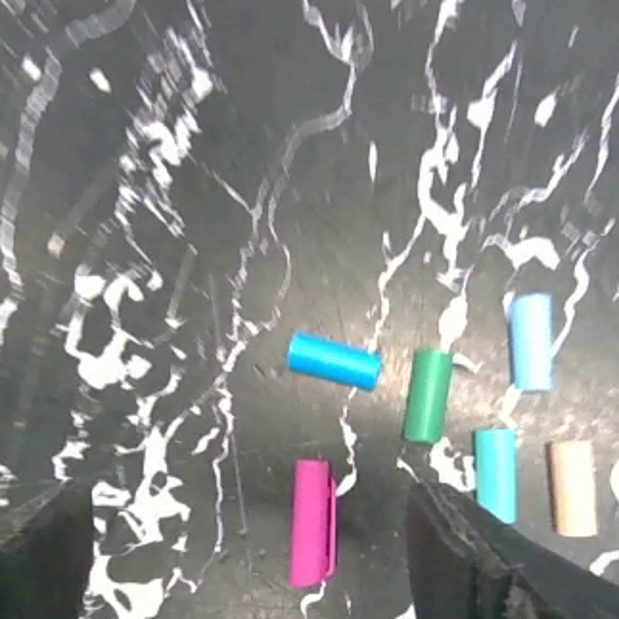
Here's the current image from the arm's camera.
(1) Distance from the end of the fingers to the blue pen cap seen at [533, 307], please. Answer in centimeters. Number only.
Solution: 13.4
